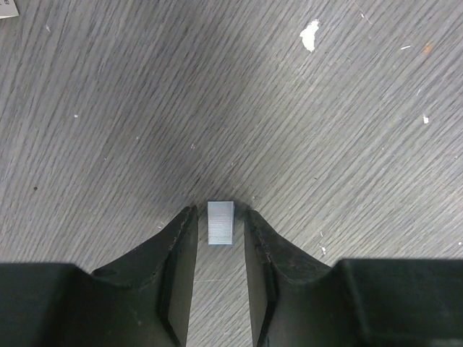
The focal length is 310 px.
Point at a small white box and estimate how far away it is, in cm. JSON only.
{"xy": [219, 207], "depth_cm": 14.9}
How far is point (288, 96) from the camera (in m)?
0.12
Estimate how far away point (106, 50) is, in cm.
11.5
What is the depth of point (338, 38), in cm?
11.6
